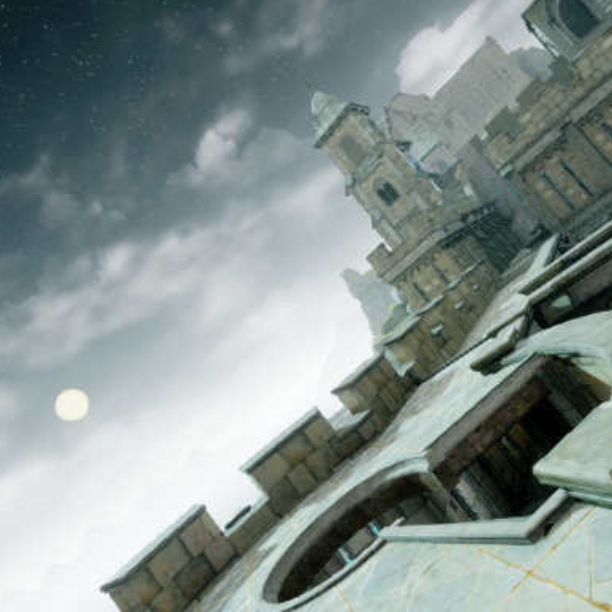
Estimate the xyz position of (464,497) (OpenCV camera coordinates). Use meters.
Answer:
(4.06, 4.93, 12.82)

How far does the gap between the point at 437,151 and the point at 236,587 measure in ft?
252

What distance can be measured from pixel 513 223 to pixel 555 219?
19.2m

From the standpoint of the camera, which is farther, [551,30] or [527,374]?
[551,30]

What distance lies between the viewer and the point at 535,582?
3540mm

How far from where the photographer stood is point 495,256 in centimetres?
3506

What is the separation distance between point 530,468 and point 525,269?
12523 millimetres

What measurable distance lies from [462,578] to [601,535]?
124cm

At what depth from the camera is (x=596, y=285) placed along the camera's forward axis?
1267cm

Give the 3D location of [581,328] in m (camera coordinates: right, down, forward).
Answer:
(4.29, 0.36, 8.00)

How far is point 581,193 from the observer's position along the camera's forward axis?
2612cm

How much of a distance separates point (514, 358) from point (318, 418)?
4819 millimetres

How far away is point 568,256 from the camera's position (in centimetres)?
1562

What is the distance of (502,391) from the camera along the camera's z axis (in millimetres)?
8560

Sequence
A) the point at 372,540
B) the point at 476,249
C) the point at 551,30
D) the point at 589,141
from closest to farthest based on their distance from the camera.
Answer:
the point at 372,540, the point at 589,141, the point at 476,249, the point at 551,30

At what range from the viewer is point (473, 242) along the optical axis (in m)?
34.5

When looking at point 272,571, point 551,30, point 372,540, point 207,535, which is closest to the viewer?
point 272,571

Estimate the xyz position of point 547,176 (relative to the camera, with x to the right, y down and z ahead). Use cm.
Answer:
(1237, -656, 2662)

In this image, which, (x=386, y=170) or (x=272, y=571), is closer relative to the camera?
(x=272, y=571)

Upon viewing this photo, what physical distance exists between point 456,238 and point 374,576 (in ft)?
94.9

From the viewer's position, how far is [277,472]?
469 inches

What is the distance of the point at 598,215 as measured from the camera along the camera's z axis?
84.6ft

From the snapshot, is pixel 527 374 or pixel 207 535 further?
pixel 207 535
